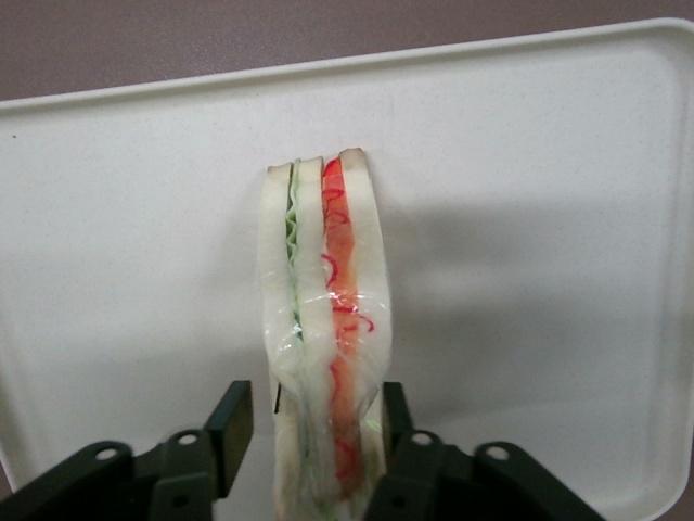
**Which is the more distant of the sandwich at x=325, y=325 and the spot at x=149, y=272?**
the spot at x=149, y=272

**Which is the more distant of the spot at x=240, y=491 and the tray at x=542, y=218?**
the spot at x=240, y=491

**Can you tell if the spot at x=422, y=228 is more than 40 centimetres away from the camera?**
no

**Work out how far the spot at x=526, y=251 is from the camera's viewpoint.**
~21.0 centimetres

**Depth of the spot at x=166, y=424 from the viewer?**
~23.6 centimetres

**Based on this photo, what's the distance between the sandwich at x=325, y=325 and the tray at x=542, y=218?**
~12.9 centimetres

